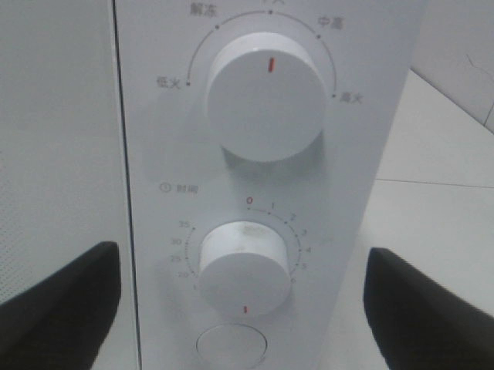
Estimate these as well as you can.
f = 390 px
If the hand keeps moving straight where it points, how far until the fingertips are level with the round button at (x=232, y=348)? Roughly 0.054m ahead of the tips.
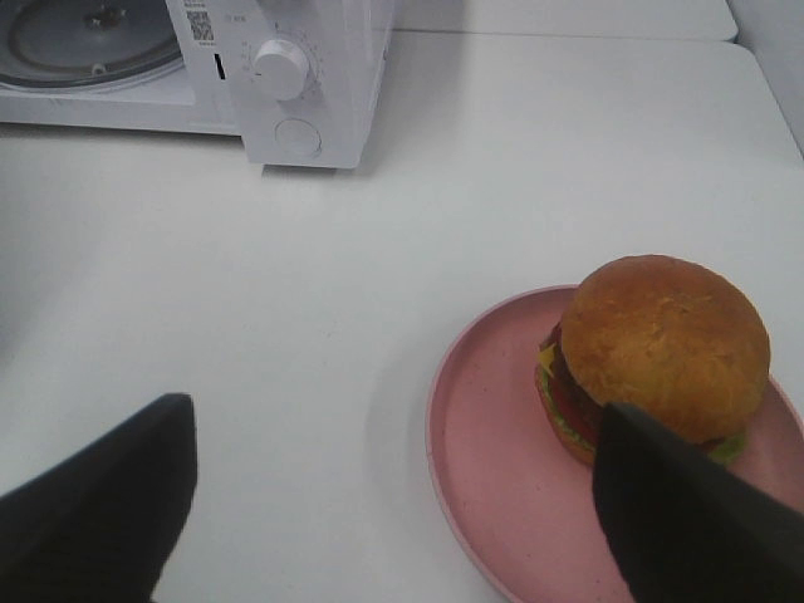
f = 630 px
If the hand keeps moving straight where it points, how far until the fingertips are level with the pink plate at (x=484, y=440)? Roughly 0.198m ahead of the tips.
